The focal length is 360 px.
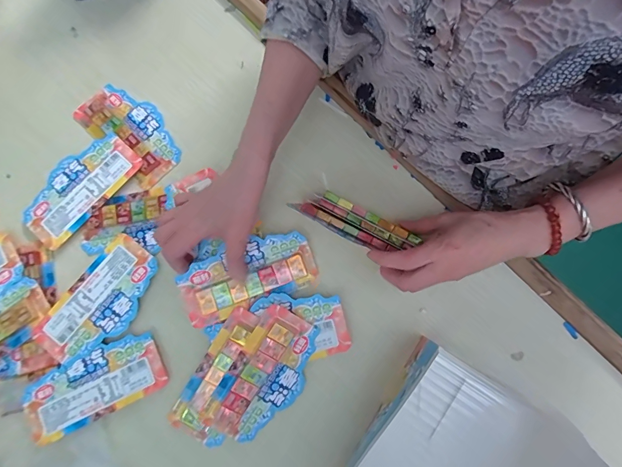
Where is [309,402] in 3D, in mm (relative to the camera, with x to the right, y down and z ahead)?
(1, 187, 402)

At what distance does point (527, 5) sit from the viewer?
0.547 ft

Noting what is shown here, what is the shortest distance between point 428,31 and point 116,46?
0.457 metres

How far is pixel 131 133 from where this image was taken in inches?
18.68

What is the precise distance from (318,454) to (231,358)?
138 millimetres

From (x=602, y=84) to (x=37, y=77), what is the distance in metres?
0.630

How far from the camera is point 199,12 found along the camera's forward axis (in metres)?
0.505

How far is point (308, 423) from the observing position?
395 millimetres

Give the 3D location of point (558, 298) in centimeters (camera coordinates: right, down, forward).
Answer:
(27.5, 7.2, 37.2)

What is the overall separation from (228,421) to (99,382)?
0.150 meters

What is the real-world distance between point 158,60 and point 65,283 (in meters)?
0.304

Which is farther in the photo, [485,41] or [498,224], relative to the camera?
[498,224]

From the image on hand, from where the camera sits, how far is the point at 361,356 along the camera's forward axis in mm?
407

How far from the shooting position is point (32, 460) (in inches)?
16.20

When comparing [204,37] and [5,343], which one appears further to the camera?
[204,37]

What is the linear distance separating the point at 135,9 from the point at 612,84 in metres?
0.571

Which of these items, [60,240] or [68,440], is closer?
[68,440]

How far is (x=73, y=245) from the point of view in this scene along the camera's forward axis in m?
0.459

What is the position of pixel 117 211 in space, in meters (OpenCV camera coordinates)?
(-0.227, -0.027, 0.456)

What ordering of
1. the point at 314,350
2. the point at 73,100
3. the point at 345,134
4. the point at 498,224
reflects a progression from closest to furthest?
the point at 498,224 < the point at 314,350 < the point at 345,134 < the point at 73,100

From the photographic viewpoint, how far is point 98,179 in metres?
0.463

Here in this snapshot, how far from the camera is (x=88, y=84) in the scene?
0.502 meters

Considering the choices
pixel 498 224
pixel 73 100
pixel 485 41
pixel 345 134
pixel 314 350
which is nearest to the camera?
pixel 485 41
